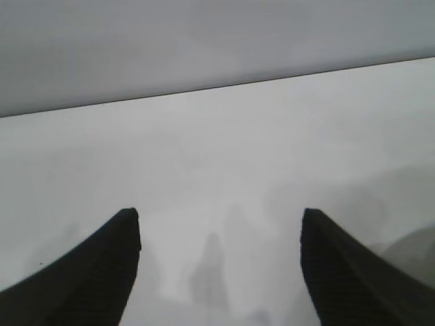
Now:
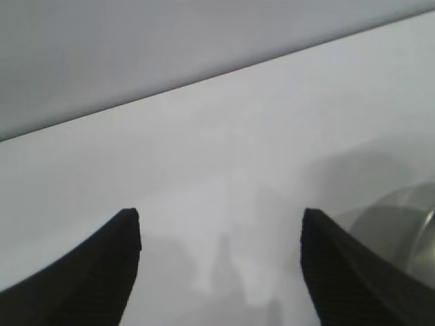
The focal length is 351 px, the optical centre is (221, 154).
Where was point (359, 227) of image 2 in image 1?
hidden
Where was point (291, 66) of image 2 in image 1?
[310, 97]
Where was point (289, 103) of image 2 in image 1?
[304, 136]
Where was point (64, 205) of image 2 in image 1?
[28, 216]
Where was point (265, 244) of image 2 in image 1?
[259, 296]
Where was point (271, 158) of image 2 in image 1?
[277, 195]
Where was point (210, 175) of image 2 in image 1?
[206, 205]
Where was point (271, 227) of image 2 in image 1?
[268, 277]
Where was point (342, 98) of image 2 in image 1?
[361, 140]
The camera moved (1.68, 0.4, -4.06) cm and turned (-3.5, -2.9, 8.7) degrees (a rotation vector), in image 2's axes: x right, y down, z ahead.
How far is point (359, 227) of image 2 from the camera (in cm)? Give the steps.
In image 1: hidden, so can't triangulate
Depth ~ 30.3 cm
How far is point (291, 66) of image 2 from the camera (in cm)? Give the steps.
In image 1: (310, 97)
Lens distortion: small
Without the rotation = (310, 97) rotated by (3.5, 2.9, -8.7) degrees = (319, 59)
Shift in x = 319 - 291 = 28 px
Pixels from centre = 319 - 221 = 98 px
Depth = (focal length * move right - pixels from centre * move ahead) / shift = (351 * 1.68 - 98 * (-4.06)) / 28 = (589.68 - (-397.88)) / 28 = 987.56 / 28 = 35.3 cm
